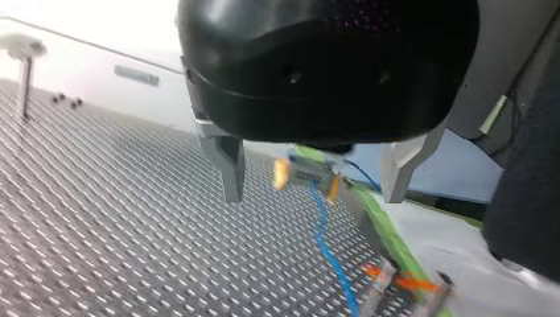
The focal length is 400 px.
[request] What depth does the camera see point x=115, y=251 at?
(1) 0.180 m (2) 0.124 m (3) 0.260 m (4) 0.376 m
[reply] 4
[request] Ranking point x=15, y=221 and point x=64, y=168 by distance from the camera, which comes out farther?
(1) point x=15, y=221 (2) point x=64, y=168
[reply] 2
[request] Estimate depth: point x=547, y=46.
(1) 1.912 m (2) 1.110 m
[reply] 2
[request] Point x=301, y=288 — depth?
(1) 0.421 m (2) 0.246 m (3) 0.721 m
[reply] 1
